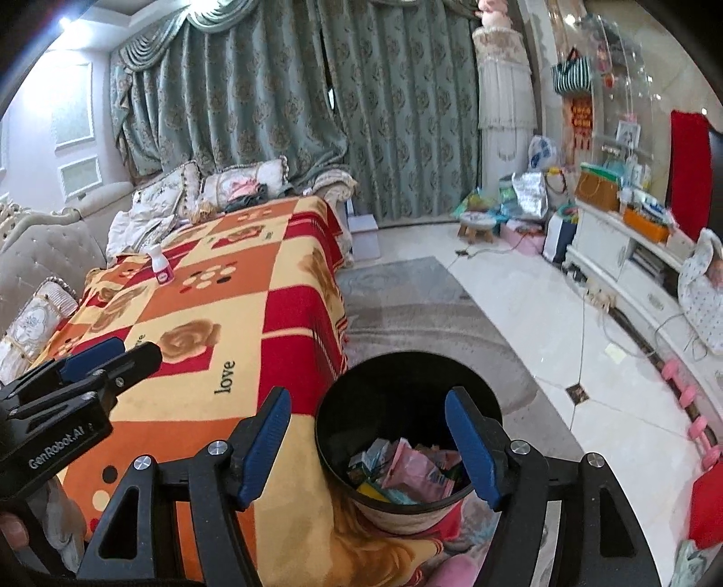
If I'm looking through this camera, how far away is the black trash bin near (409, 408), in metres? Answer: 0.382
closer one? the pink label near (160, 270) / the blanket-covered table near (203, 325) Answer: blanket-covered table
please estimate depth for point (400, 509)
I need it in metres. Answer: 0.201
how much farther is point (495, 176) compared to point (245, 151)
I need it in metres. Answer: 0.248
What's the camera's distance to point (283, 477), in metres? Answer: 0.217
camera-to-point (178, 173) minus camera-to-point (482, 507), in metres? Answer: 1.016
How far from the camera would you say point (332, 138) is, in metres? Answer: 1.689
